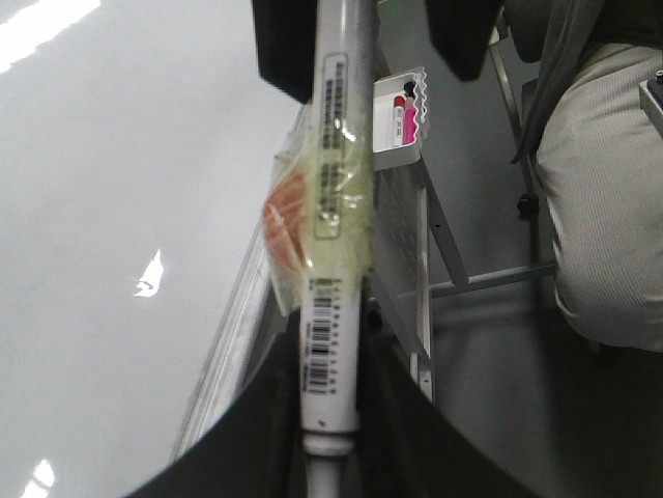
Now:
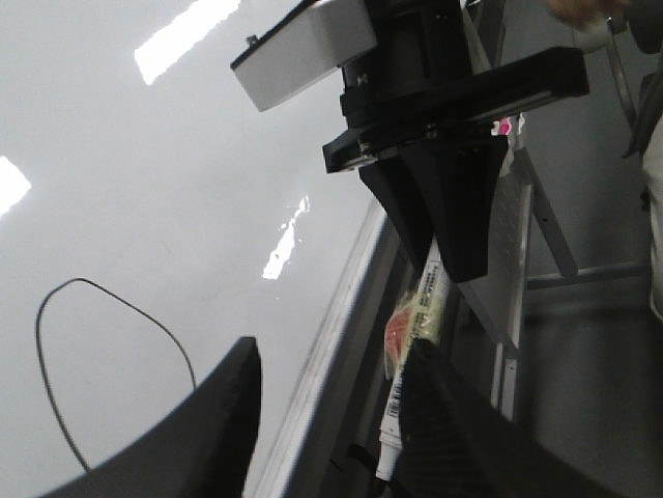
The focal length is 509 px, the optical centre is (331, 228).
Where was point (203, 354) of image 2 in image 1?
[15, 383]
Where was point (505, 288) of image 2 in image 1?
[412, 294]
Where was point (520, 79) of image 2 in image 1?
moved
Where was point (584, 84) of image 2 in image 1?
moved
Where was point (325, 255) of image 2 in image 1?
[223, 232]
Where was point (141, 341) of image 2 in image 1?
out of view
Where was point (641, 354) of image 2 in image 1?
[533, 358]
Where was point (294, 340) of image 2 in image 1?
[179, 353]
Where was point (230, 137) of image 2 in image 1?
[76, 66]
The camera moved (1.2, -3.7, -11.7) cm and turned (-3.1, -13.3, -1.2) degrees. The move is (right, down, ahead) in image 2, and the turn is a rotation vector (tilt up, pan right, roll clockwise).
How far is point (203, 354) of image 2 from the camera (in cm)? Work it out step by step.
Match in image 1: (15, 383)
Lens distortion: small
Without the rotation = (15, 383) rotated by (3.1, 13.3, 1.2) degrees = (161, 334)
Disparity in x = 161 - 203 = -42 px
Pixels from centre = 161 - 331 = -170 px
Depth = (focal length · move right - pixels from centre · move ahead) / disparity = (509 · 1.2 - (-170) · (-11.7)) / (-42) = (610.8 - 1989) / (-42) = -1378.2 / (-42) = 32.8 cm
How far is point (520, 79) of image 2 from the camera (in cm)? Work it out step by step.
Match in image 1: it moved, so can't triangulate
Depth ≈ 20.4 cm
